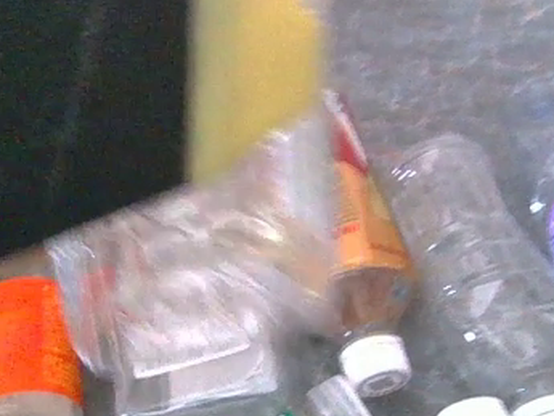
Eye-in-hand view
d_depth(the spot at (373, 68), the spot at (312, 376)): 13.7 cm.
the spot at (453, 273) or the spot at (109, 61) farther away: The spot at (453, 273).
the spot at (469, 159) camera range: 32.9 cm.
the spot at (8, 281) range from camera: 36.0 cm.
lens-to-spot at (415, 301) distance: 35.2 cm.
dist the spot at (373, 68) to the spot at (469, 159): 17.2 cm.
